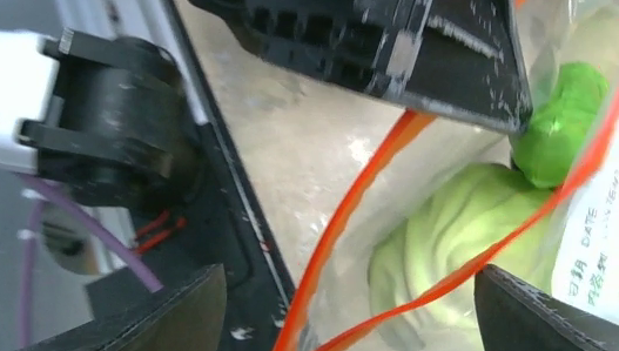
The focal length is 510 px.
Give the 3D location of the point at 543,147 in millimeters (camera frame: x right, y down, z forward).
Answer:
(88, -11, 184)

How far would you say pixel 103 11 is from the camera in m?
0.466

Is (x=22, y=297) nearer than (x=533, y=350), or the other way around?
(x=533, y=350)

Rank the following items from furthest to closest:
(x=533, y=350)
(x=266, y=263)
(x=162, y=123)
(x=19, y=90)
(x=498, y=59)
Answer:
1. (x=266, y=263)
2. (x=162, y=123)
3. (x=19, y=90)
4. (x=498, y=59)
5. (x=533, y=350)

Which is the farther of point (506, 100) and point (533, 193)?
point (533, 193)

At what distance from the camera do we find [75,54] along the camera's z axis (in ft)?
0.895

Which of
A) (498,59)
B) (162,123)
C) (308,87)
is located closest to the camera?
(498,59)

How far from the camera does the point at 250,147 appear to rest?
408 mm

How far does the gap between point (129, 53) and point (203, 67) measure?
0.489ft

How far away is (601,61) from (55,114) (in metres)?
0.252

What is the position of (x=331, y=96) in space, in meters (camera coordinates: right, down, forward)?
(0.018, -0.063, 0.407)

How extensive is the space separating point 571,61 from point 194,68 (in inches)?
12.78

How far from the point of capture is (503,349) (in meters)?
0.115

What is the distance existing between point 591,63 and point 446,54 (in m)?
0.074

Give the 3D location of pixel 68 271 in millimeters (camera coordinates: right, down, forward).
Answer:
(-177, 71, 397)

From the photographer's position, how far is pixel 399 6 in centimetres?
11.6

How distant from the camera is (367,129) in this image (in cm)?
39.5

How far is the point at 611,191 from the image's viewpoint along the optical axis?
0.171m

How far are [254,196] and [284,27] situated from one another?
0.259 m

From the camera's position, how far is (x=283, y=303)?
0.365 m

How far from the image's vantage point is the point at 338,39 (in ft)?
0.381

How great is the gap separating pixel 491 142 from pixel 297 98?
233 millimetres
